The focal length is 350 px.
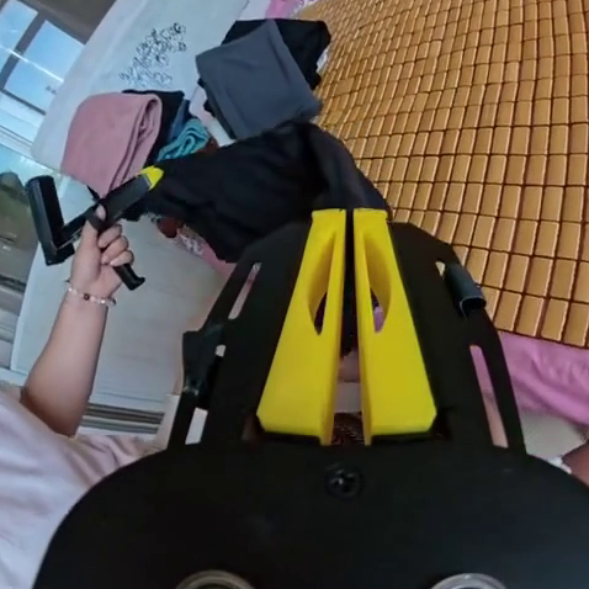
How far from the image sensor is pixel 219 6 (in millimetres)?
964

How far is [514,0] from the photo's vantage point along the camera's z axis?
314mm

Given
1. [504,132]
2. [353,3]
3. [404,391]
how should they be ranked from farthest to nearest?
[353,3]
[504,132]
[404,391]

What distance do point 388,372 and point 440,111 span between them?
45.1 cm

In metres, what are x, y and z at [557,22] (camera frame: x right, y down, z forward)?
(0.341, -0.337, 0.265)

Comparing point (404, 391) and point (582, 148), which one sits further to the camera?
point (582, 148)

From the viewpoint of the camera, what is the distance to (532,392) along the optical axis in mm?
276

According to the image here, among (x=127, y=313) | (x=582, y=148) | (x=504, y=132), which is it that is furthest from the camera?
(x=127, y=313)

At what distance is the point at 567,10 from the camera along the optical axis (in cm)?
25.4

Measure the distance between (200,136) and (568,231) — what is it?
70.5cm

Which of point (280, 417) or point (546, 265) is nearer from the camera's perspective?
point (280, 417)

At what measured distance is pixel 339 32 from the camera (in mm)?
633

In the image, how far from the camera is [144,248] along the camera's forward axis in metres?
1.286

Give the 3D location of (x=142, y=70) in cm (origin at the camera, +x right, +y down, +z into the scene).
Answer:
(-54.1, -70.5, 94.2)

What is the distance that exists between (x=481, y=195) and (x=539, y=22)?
279 mm

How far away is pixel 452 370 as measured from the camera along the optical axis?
6.8cm

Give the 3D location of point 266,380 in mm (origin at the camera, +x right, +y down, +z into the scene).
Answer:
(-6, 18, 73)

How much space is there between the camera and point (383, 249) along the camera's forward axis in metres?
0.094

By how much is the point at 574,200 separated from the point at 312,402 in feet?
1.118

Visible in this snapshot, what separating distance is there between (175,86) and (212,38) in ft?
0.771

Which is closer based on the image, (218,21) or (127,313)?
(218,21)

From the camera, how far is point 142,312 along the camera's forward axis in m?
1.373

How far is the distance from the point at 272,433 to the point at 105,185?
0.764 metres
